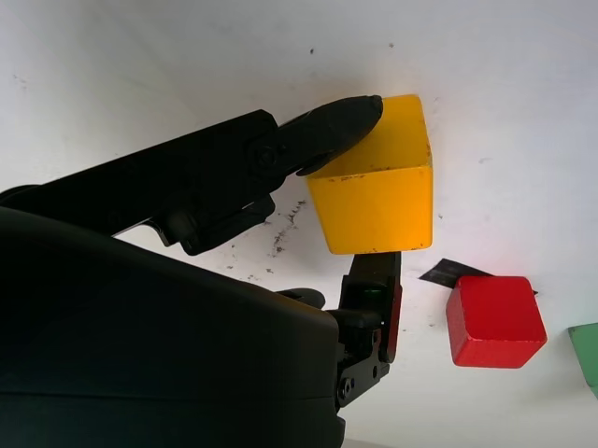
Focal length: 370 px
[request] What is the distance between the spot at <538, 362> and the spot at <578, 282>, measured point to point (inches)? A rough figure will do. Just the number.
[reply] 6
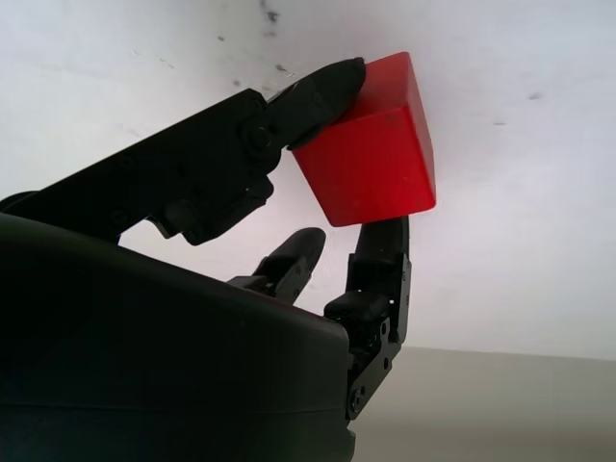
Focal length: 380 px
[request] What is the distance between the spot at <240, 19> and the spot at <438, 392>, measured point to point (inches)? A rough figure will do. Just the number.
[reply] 29
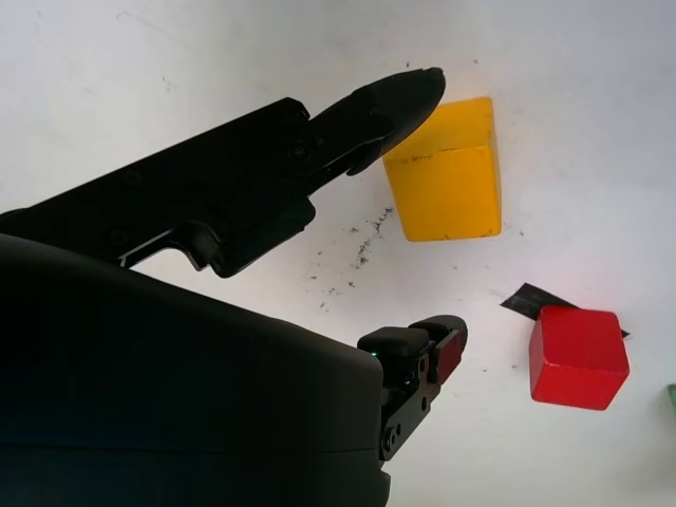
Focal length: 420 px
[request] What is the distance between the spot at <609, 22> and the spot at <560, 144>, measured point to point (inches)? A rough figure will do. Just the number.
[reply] 2
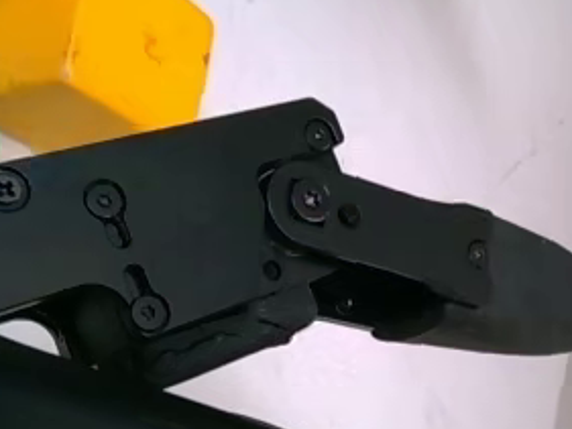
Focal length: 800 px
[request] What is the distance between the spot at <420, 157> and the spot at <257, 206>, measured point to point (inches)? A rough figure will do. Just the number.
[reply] 16
